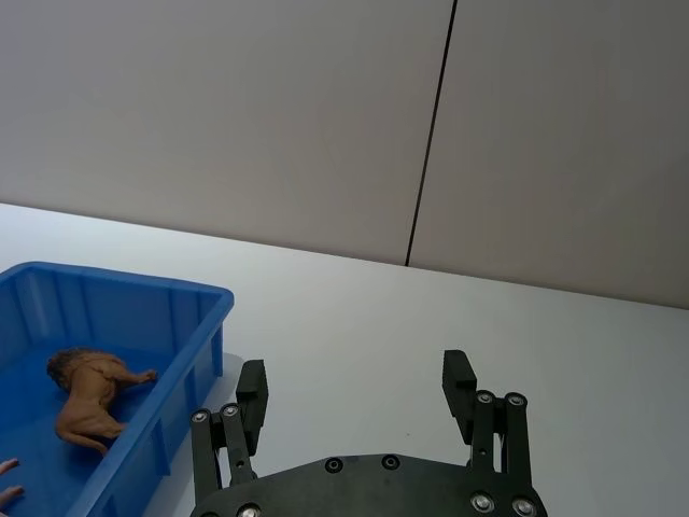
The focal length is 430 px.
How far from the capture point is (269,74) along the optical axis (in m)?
0.51

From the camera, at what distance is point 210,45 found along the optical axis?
50.6 centimetres

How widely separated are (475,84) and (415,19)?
0.10 meters

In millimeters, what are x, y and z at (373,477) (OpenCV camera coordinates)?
(8, 59, 113)

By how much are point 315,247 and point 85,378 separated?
0.35m

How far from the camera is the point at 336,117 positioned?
20.50 inches

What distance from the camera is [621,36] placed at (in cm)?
44.0

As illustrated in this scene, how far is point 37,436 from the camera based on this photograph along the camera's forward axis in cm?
28.6

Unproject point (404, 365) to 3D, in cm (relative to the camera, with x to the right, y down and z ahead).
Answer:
(5.7, 10.0, 39.8)

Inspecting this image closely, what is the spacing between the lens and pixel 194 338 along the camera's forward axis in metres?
0.29

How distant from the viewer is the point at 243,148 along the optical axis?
553 millimetres

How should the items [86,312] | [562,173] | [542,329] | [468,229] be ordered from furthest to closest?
[468,229] > [562,173] > [542,329] > [86,312]

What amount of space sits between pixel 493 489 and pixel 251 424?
0.275 feet

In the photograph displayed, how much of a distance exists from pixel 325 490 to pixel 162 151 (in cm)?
55.9

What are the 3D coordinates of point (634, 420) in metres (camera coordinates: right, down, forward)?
(0.250, 0.139, 0.361)

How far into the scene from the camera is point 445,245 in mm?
571

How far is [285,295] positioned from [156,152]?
27.9cm

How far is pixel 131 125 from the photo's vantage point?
0.56m

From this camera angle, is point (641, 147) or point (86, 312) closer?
point (86, 312)

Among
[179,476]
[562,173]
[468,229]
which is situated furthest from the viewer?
[468,229]

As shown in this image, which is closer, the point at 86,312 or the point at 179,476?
the point at 179,476

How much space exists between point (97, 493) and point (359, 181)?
43.8 centimetres

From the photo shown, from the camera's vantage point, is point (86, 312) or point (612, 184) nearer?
point (86, 312)
